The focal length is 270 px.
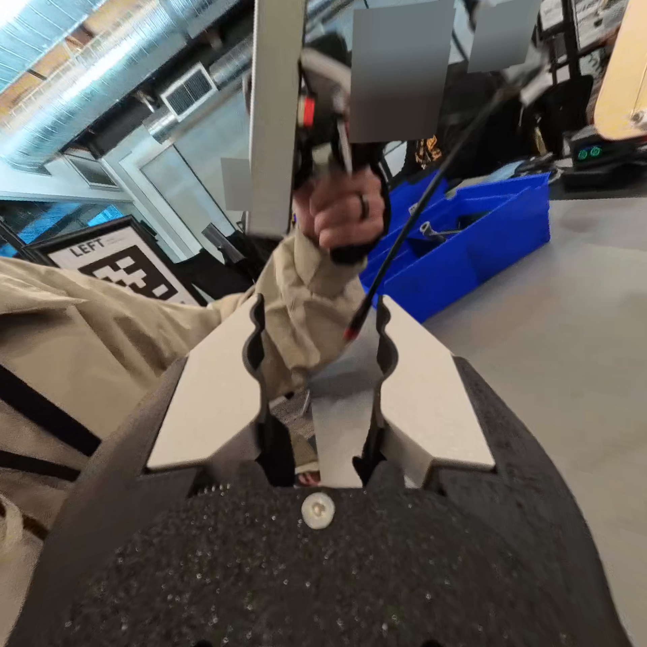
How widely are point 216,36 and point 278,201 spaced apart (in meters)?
5.245

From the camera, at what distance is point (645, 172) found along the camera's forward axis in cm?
43.8

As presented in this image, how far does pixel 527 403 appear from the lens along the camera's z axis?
25.6 cm

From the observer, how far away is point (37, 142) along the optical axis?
2691mm

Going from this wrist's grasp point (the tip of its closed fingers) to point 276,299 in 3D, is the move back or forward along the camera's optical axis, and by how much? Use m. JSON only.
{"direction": "forward", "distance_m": 0.224}

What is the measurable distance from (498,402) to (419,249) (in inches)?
21.50

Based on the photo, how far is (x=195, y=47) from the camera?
11.896ft

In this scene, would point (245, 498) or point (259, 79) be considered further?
point (259, 79)

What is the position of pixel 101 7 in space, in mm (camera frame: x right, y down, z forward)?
(-2050, -2917, 2503)

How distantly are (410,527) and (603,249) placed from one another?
1.597 ft

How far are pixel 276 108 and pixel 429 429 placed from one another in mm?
182

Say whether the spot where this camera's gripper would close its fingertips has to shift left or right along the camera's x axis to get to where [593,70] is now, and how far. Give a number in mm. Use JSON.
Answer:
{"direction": "right", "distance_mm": 2326}

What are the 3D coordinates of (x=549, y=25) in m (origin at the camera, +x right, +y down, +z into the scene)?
(0.660, -0.872, 0.794)

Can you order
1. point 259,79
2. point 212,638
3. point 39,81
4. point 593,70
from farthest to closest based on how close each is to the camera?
point 39,81 > point 593,70 > point 259,79 > point 212,638

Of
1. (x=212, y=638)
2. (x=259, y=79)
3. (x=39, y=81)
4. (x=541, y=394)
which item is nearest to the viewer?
(x=212, y=638)

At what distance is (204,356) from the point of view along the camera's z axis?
9.1 centimetres

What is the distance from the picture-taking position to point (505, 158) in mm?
1164

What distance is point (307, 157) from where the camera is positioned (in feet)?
0.769

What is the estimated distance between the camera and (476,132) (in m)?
1.045

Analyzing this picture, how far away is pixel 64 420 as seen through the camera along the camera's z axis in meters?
0.224

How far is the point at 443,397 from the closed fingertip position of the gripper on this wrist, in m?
0.091

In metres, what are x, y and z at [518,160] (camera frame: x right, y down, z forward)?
(0.808, -0.675, 1.125)

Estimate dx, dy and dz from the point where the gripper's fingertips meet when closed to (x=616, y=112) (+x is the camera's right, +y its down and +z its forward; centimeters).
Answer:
(35.5, -24.0, 17.5)

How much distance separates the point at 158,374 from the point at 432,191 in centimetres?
37.8

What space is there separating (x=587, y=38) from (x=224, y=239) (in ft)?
9.590

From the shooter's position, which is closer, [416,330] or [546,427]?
[416,330]

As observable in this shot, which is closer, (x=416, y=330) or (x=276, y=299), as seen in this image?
(x=416, y=330)
